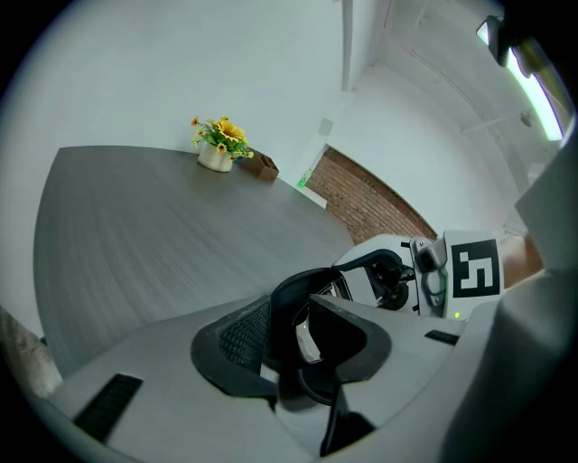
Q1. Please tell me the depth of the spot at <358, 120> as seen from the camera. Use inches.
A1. 51.9

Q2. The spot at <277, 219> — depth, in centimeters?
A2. 37.0

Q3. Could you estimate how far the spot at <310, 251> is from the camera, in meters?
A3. 0.323

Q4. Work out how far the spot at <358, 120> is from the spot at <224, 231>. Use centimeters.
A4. 202.7

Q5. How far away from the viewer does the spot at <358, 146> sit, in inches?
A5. 56.2

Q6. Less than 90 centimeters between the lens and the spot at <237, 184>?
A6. yes

